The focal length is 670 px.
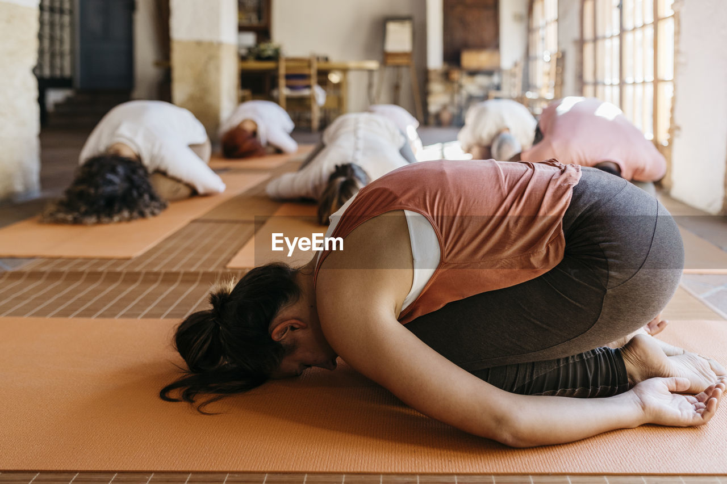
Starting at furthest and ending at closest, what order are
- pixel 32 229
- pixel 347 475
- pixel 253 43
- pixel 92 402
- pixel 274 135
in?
pixel 253 43 → pixel 274 135 → pixel 32 229 → pixel 92 402 → pixel 347 475

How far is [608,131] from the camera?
3328 millimetres

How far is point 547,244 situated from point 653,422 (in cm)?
44

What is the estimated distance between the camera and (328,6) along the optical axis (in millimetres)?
11703

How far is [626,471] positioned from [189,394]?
0.96 meters

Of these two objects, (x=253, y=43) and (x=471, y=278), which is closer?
(x=471, y=278)

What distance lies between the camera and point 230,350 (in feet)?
4.73

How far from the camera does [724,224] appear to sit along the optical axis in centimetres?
346

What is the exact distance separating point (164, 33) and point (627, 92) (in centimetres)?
786

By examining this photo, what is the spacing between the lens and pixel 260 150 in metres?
6.72

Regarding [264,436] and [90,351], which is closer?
[264,436]

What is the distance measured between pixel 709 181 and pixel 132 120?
340 centimetres

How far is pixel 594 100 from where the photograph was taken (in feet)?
12.0

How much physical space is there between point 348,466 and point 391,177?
1.88ft

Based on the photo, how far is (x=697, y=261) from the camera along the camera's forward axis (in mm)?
2766

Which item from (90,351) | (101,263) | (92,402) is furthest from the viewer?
(101,263)

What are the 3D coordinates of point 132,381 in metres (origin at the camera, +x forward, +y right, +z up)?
(1.71, -0.59, -0.36)

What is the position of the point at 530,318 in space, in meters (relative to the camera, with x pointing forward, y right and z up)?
(1.39, 0.35, -0.16)

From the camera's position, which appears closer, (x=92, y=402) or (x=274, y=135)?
(x=92, y=402)

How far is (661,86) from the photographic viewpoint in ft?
15.3

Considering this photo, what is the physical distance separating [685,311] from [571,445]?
1.08 metres

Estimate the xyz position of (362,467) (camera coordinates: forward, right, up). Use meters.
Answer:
(1.28, 0.00, -0.43)

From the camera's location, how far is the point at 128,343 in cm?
197
